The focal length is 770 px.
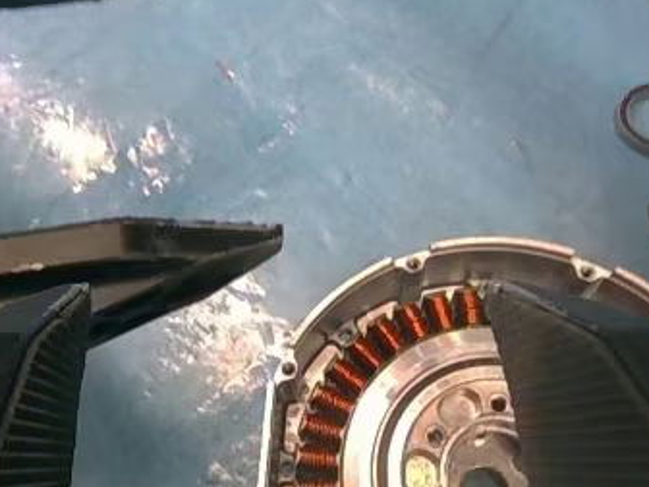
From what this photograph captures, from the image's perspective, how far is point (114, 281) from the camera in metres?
0.119

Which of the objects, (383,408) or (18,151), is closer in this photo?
(383,408)

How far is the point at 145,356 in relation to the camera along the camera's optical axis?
196 millimetres

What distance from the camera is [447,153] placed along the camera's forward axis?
21.4 cm

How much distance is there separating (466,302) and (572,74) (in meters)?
0.086

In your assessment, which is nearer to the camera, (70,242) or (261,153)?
(70,242)

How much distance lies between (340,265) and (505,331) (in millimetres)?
100

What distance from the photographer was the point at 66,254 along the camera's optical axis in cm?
11.6

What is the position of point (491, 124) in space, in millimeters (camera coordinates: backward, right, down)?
(-217, 45, -32)

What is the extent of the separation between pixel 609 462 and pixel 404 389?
0.085 m

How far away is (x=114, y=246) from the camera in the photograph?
11.7 centimetres

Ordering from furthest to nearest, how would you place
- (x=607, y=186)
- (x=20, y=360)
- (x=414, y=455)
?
(x=607, y=186) > (x=414, y=455) > (x=20, y=360)

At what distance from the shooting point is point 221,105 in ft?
0.733

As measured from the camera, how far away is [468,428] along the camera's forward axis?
162 mm

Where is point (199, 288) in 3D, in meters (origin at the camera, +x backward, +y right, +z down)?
(-0.128, -0.021, 0.008)

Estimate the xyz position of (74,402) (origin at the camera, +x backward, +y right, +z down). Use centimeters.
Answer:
(-9.5, -3.2, 2.1)

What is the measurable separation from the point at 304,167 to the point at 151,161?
0.044 meters

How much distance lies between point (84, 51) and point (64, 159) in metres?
0.039

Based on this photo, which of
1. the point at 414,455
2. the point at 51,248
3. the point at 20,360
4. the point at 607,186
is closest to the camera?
the point at 20,360

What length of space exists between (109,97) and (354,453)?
0.428 ft

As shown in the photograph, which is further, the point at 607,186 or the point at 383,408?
the point at 607,186

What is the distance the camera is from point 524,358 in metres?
0.101

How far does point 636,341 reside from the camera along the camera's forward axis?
8.3 cm
